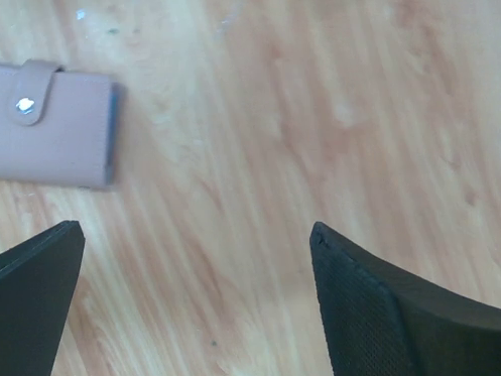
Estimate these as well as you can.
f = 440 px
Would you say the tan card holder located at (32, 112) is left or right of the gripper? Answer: The tan card holder lies to the gripper's left.
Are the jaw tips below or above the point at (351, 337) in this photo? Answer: The jaw tips appear above the point at (351, 337) in the photo.
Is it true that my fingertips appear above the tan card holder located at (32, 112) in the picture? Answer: No.
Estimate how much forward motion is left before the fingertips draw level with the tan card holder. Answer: The approach-axis offset between the TCP and the tan card holder is 0.129 meters.
